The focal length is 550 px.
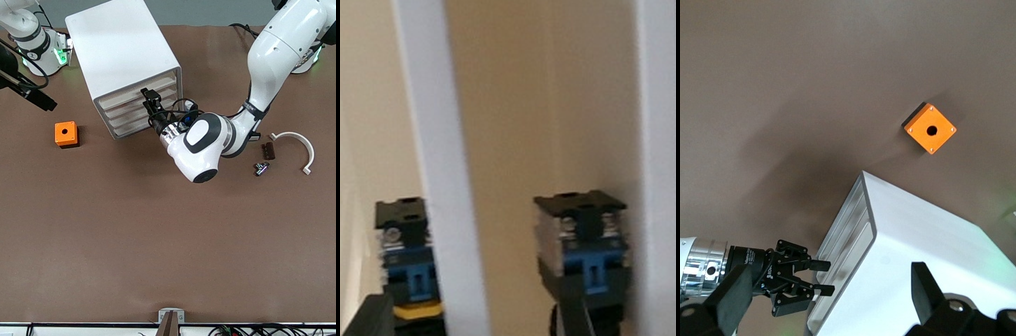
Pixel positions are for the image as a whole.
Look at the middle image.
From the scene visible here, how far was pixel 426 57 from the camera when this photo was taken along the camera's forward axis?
12.9 centimetres

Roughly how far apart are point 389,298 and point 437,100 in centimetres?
6.3

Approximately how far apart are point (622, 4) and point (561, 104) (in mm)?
101

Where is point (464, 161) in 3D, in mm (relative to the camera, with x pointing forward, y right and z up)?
(140, -11, 2)

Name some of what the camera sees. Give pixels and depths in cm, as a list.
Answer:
- orange-capped button (416, 315): 22.2 cm

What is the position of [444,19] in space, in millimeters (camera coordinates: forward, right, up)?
(127, -15, 35)

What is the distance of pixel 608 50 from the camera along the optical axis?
17.9 cm

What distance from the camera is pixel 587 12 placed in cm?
19.3

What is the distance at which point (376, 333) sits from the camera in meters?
0.14

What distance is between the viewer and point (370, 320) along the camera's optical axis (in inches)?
5.71

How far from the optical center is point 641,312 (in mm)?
198

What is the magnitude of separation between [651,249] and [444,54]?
3.65 inches

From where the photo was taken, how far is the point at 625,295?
0.22m

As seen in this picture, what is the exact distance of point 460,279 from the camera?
0.15 m
